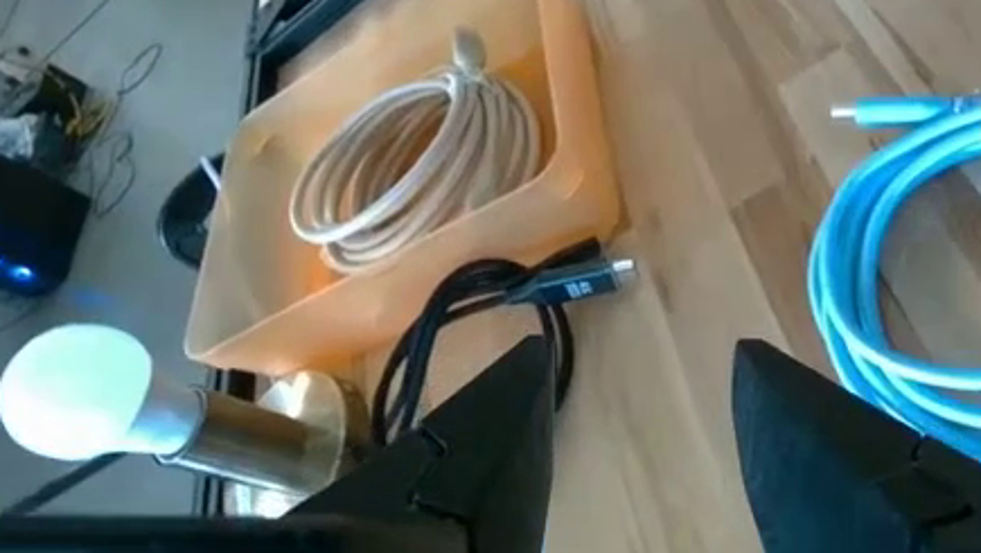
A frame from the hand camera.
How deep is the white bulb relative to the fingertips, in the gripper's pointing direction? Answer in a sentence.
The forward distance from the fingertips along the approach axis to the white bulb is 17.0cm.

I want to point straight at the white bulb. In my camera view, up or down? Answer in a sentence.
In the camera picture, the vertical way to aim at the white bulb is down.

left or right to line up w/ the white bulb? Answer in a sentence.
Relative to the end effector, the white bulb falls on the left.

